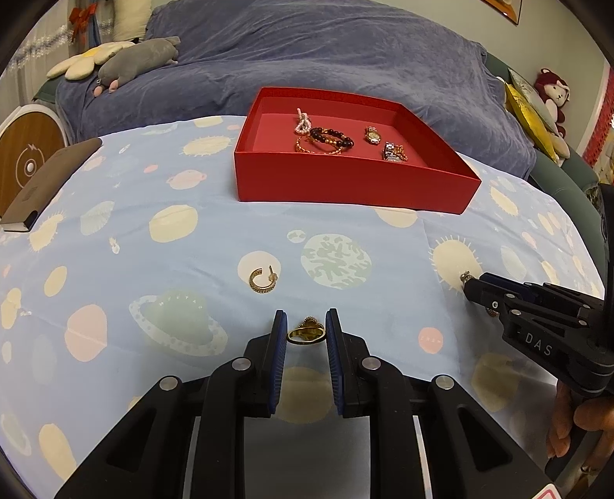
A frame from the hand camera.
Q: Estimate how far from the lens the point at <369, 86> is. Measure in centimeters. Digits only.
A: 65.9
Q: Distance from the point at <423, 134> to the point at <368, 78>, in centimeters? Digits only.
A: 60.8
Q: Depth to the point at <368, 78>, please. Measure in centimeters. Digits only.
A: 69.5
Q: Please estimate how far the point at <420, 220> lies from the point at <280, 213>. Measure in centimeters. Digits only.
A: 13.3
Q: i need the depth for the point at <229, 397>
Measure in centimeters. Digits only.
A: 5.7
